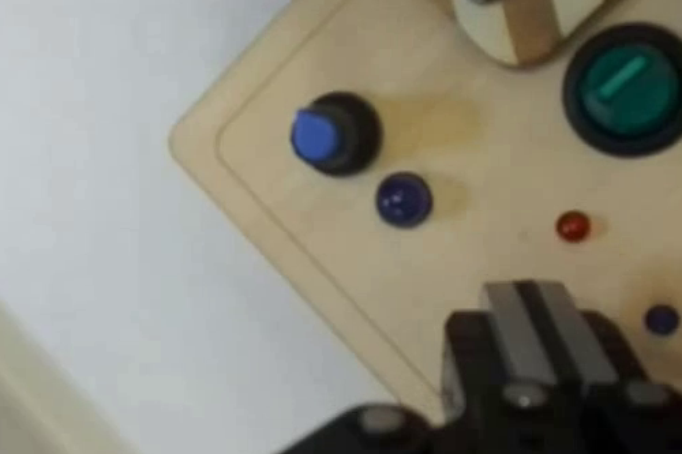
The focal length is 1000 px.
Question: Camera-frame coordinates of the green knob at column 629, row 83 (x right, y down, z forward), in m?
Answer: (0.049, -0.027, 0.167)

